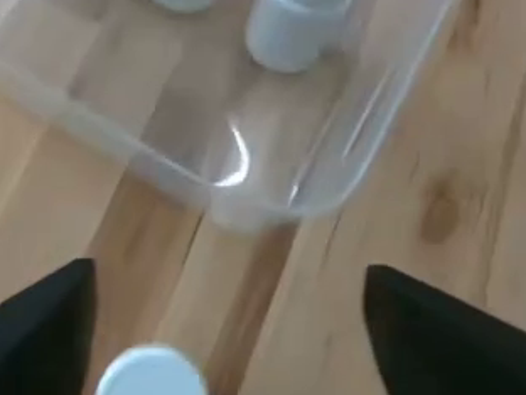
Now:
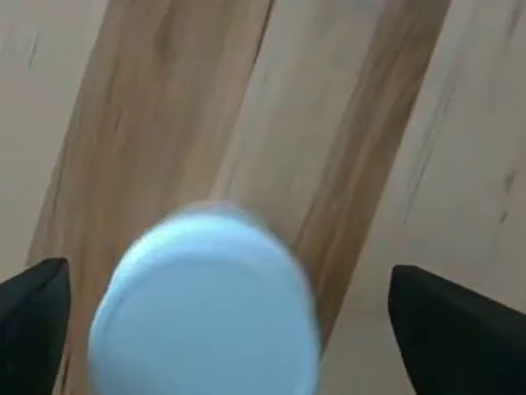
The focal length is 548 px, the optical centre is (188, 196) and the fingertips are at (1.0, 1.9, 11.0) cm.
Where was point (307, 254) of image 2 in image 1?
[210, 377]
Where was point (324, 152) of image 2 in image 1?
[222, 318]
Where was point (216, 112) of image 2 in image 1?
[160, 289]
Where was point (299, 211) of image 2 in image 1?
[206, 351]
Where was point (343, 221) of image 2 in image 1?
[232, 361]
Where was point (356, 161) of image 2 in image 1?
[240, 326]
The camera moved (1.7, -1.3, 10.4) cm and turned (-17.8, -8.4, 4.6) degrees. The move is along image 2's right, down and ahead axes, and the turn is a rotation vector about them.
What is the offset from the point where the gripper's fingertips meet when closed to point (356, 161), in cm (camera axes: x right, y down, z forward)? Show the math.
Match in image 1: (240, 326)
Lens distortion: small
Corrected for the turn = (240, 326) rotated by (17.8, 8.4, -4.6) degrees = (325, 146)
Parallax in x = 325 - 356 = -31 px
Pixels from centre = 325 - 188 = 137 px
Depth = (focal length * move right - pixels from centre * move ahead) / parallax = (548 * 1.7 - 137 * 10.4) / (-31) = (931.6 - 1424.8) / (-31) = -493.2 / (-31) = 15.9 cm
Right of the camera = (x - centre x) * depth / focal length = (356 - 188) * 15.9 / 548 = 4.9 cm
Down from the camera = (y - centre y) * depth / focal length = (161 - 196) * 15.9 / 548 = -1.0 cm
From the fingertips = (right, down, depth) - fingertips = (4.9, -1.0, 15.9) - (1.0, 1.9, 11.0) = (3.9, -2.9, 4.9) cm
Between the fingers? no
